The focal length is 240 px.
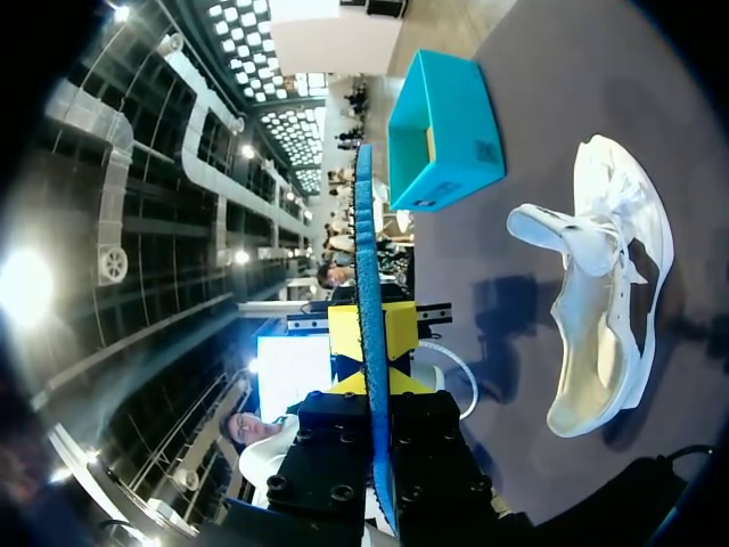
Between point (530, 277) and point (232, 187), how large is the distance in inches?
288.75

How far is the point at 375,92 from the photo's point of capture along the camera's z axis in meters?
4.811

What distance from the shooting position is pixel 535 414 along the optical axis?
0.282 m

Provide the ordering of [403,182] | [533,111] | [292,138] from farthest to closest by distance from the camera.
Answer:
[292,138] > [403,182] > [533,111]

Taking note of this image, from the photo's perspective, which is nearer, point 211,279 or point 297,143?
point 211,279

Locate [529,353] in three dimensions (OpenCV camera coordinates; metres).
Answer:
(0.241, 0.120, 0.323)

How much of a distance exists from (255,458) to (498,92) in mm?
891

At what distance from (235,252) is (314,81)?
17.958ft

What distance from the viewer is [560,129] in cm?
20.9

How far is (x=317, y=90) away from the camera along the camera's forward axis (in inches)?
205.72

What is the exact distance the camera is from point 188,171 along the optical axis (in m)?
3.714

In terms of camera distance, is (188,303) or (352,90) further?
(352,90)

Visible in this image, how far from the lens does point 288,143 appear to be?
6.595m

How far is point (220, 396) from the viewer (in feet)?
15.771

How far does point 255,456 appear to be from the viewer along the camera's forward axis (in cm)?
36.2

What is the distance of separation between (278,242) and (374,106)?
199.89 inches

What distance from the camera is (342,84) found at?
517.3 cm

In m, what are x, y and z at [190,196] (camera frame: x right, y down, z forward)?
(-4.415, -1.942, 4.022)

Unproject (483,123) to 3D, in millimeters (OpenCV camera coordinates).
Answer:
(188, -287, 342)

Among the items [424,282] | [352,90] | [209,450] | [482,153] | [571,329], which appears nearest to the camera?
[571,329]

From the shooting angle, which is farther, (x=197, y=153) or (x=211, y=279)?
(x=211, y=279)

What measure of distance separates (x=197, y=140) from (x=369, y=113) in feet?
15.226

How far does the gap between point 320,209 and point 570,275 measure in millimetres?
7458
